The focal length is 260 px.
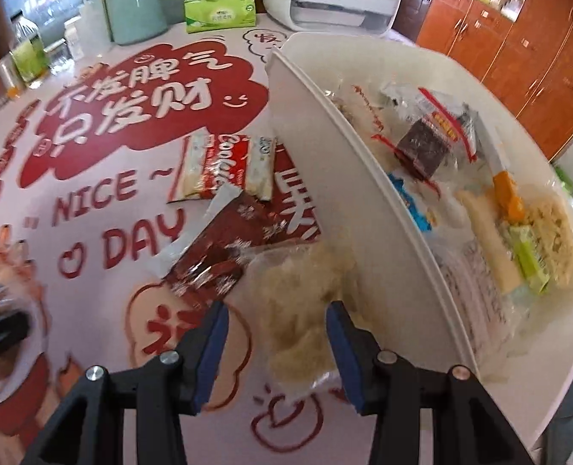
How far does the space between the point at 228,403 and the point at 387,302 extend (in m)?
0.107

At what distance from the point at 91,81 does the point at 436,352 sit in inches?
19.67

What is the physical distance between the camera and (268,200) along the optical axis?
0.183 metres

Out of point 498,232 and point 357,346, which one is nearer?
point 357,346

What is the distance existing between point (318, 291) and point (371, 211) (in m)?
0.051

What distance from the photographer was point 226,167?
185mm

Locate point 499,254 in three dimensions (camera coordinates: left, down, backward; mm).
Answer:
(-167, 16, -152)

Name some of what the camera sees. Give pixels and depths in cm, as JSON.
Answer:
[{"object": "white bin", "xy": [361, 168], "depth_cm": 11.2}]

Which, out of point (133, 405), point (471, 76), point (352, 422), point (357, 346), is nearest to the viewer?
point (133, 405)

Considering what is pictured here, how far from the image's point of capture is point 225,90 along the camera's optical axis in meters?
0.259

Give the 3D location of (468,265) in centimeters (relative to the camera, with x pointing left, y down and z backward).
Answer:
(-11.4, 2.0, -13.3)

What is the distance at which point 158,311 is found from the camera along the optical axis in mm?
146

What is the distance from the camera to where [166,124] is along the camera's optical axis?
0.224 metres

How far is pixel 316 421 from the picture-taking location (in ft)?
0.415

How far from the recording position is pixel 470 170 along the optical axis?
7.64 inches

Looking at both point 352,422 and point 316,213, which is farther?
point 316,213

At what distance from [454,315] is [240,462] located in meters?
0.142

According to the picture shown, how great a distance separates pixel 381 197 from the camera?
4.07 inches
